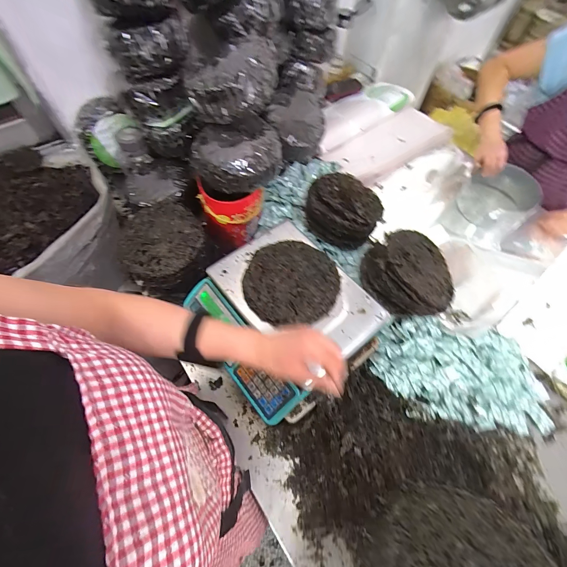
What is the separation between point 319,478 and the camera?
0.574 metres

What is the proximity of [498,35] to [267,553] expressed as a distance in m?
2.808

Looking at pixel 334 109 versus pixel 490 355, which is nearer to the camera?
pixel 490 355

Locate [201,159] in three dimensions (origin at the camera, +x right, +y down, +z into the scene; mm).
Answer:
(-177, -268, 641)

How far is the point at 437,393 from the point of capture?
0.659m

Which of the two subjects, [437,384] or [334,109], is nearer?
[437,384]

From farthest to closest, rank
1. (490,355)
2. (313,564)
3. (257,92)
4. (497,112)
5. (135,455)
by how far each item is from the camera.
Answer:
(497,112) → (490,355) → (257,92) → (313,564) → (135,455)

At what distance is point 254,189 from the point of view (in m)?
0.696

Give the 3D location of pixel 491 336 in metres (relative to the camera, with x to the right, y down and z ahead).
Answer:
(0.511, 0.130, 0.726)

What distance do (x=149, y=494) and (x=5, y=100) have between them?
0.984 metres

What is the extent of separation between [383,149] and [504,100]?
4.535 ft

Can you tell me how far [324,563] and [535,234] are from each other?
100.8 centimetres

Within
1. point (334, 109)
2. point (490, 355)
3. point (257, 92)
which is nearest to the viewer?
point (257, 92)

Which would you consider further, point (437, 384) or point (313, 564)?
point (437, 384)

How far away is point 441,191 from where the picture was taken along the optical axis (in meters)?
1.004

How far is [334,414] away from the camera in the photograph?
2.039 ft

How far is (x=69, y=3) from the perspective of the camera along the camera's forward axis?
654 mm

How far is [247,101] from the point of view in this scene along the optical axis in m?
0.623

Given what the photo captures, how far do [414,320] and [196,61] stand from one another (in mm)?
816

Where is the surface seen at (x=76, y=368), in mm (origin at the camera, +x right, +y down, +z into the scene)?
(-150, 62, 215)

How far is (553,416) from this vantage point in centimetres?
66.8

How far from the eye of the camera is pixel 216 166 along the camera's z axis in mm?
638

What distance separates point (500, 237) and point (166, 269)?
95.5 cm
